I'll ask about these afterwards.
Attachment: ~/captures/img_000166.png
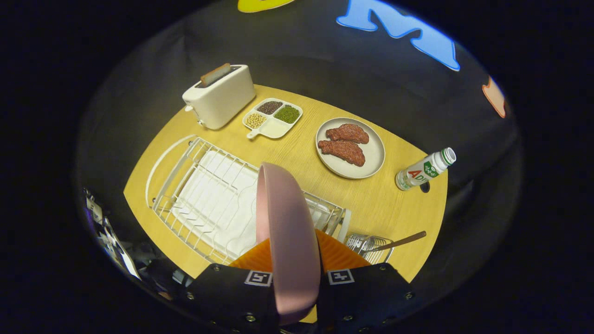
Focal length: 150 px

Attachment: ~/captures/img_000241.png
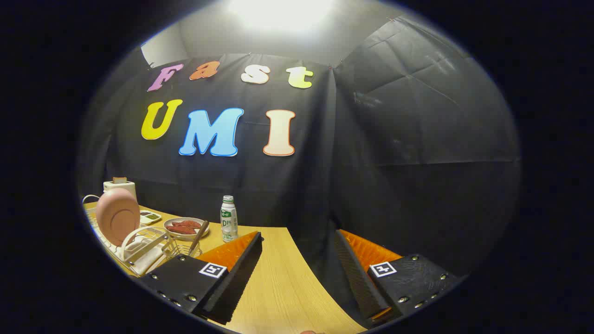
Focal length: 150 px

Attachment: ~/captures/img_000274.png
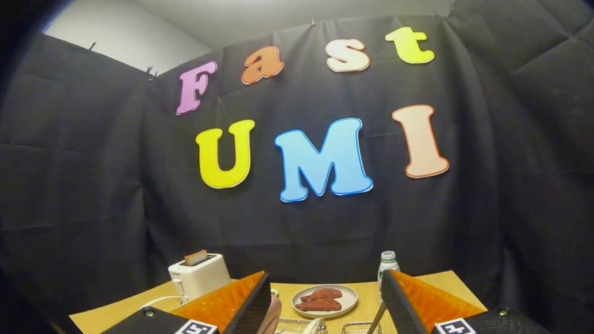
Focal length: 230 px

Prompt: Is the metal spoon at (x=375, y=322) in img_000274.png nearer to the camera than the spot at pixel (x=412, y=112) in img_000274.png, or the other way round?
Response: The metal spoon at (x=375, y=322) in img_000274.png

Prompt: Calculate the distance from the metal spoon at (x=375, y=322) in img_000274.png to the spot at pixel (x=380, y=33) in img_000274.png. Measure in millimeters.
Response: 1330mm

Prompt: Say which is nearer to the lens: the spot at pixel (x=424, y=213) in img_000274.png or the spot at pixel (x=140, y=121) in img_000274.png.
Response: The spot at pixel (x=424, y=213) in img_000274.png

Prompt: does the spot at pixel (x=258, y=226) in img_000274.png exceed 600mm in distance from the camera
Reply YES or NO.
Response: YES

